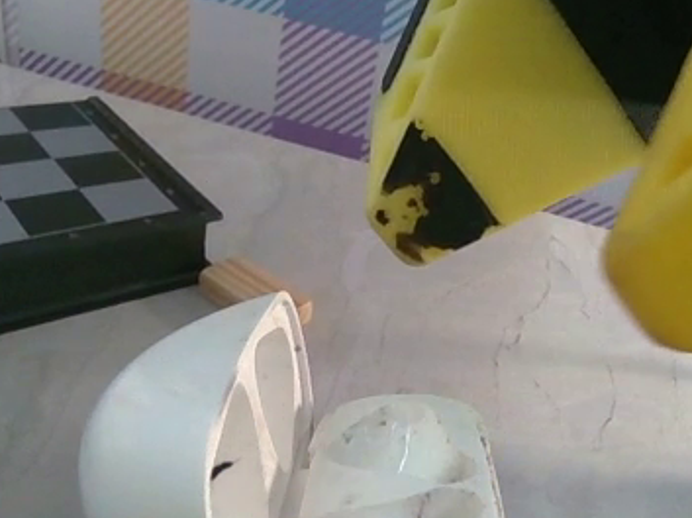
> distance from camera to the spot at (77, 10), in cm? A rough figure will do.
74 centimetres
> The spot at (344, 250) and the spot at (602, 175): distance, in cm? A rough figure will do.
36 centimetres
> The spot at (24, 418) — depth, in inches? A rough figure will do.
14 inches
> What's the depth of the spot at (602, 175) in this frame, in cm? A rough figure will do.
16 centimetres
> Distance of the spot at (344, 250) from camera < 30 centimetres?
No
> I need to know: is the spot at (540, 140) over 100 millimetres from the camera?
Yes
